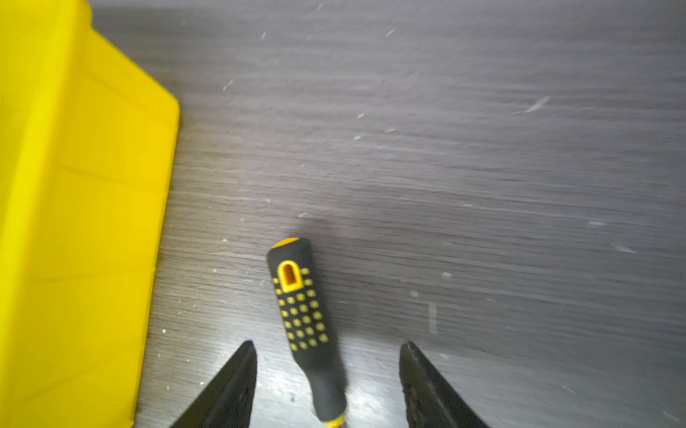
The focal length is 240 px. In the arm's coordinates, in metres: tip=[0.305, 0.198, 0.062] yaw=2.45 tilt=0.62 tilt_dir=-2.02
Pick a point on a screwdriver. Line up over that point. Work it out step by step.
Screwdriver: at (301, 315)
Spot straight below the gripper: (346, 313)
Offset right in the picture ≈ -0.021 m
Offset up in the picture ≈ 0.005 m
Picture right, in the arm's axes = (cos(yaw), sin(yaw)) = (cos(2.45), sin(2.45)) = (-0.770, 0.638)
Picture up, in the arm's axes = (-sin(yaw), cos(yaw)) = (-0.638, -0.770)
Move = offset right × picture right + offset up × picture up = -0.021 × (-0.770, 0.638) + 0.005 × (-0.638, -0.770) = (0.013, -0.017) m
New position = tip + move = (0.305, 0.198) + (0.013, -0.017) = (0.318, 0.181) m
Length of the move = √(0.013² + (-0.017)²) = 0.021 m
Lined up before moving (within 0.02 m)? 0.021 ≥ 0.02, so no
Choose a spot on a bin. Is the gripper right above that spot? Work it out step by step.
Bin: at (74, 222)
Spot straight below the gripper: (346, 313)
Offset right in the picture ≈ -0.118 m
Offset up in the picture ≈ 0.049 m
Picture right, in the arm's axes = (cos(yaw), sin(yaw)) = (cos(2.45), sin(2.45)) = (-0.770, 0.638)
Picture up, in the arm's axes = (-sin(yaw), cos(yaw)) = (-0.638, -0.770)
Move = offset right × picture right + offset up × picture up = -0.118 × (-0.770, 0.638) + 0.049 × (-0.638, -0.770) = (0.060, -0.113) m
New position = tip + move = (0.305, 0.198) + (0.060, -0.113) = (0.365, 0.085) m
Length of the move = √(0.060² + (-0.113)²) = 0.128 m
Lined up (within 0.02 m)? 0.128 ≥ 0.02, so no
